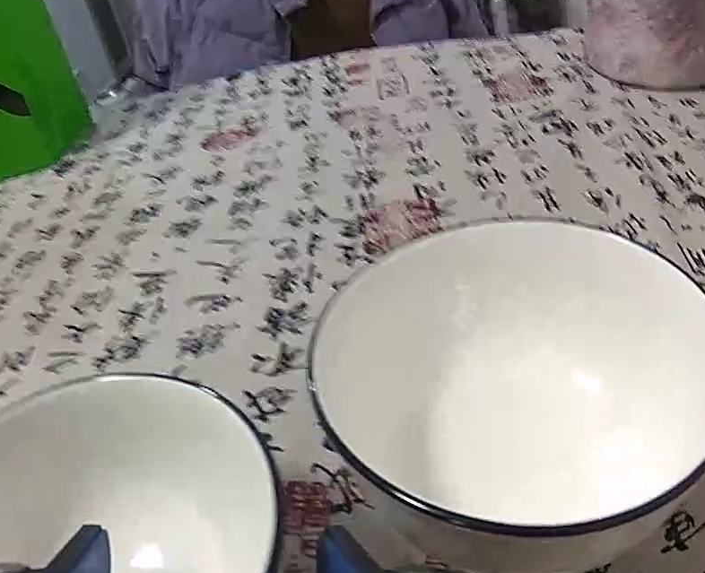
How far back from the lens is the spot at pixel <135, 158> (centimetres)? -> 49.3 cm
Is the spot at pixel <196, 22> more remote from the camera than the spot at pixel <508, 342>? Answer yes or no. -> Yes
The spot at pixel <587, 490> and the spot at pixel <568, 134>: distance (centimetres)? -> 27.1 cm
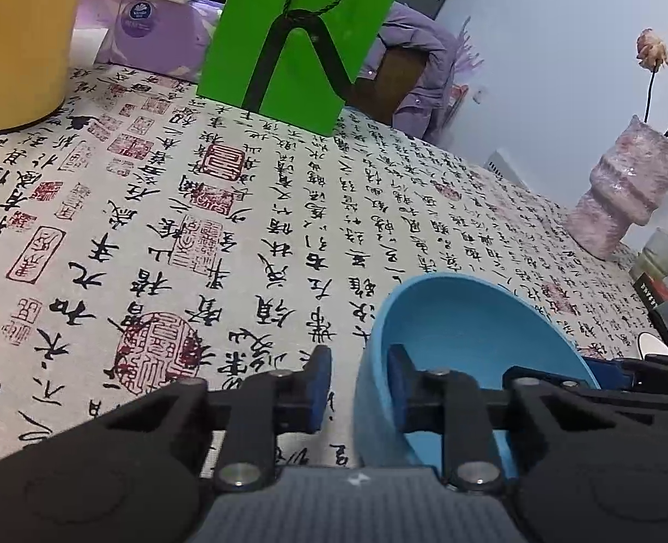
How far back from the lens is the spot at pixel <157, 233> (centimetres)? -> 25.5 cm
Is the spot at pixel <90, 251> more remote from the camera than the spot at pixel <333, 167>? Answer yes or no. -> No
The spot at pixel <568, 86> and the spot at pixel <117, 40>: distance (centimetres)? -> 145.3 cm
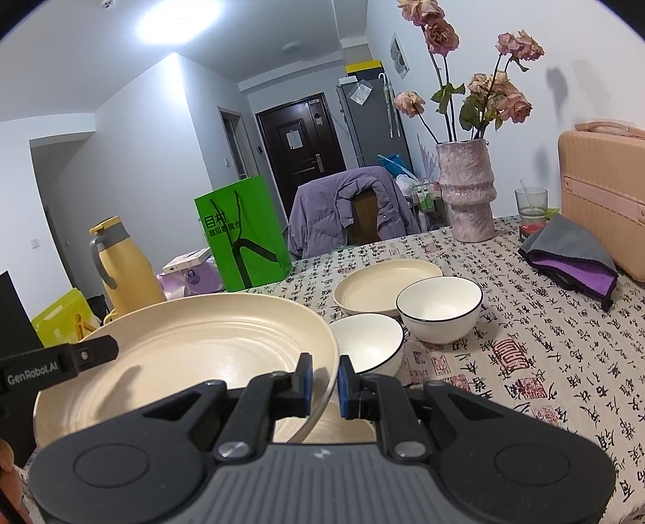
How far back from the lens is the spot at pixel <237, 255> (centimetres)? -> 75.9 cm
Is the spot at pixel <140, 280> more remote from the camera than the spot at pixel <109, 101>? Answer yes or no. -> No
The spot at pixel <66, 256> and the spot at pixel <278, 197>: distance (centimetres)? -> 368.5 cm
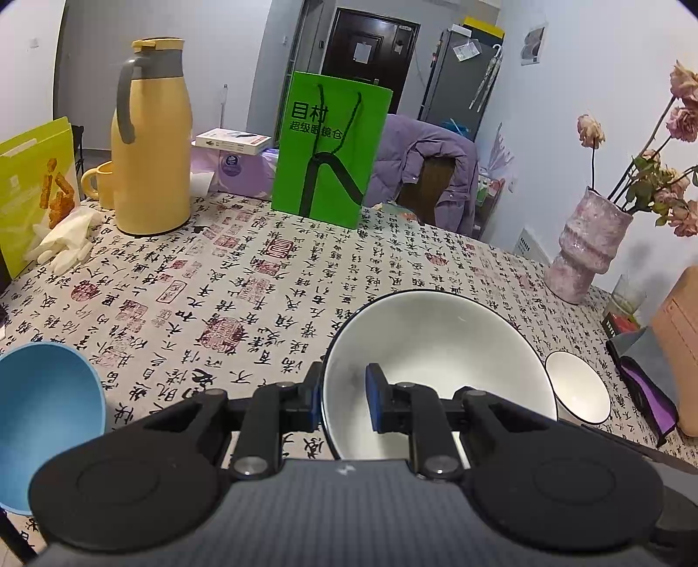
How far back from the lens is the spot at pixel <397, 120> (centimetres)? -> 114.7 cm
Is the spot at pixel <391, 169> more remote from the camera than the spot at pixel <507, 41>? Answer yes or no. -> No
The spot at pixel <492, 285> and the spot at pixel <397, 120>: distance (centimetres)? -> 86.8 cm
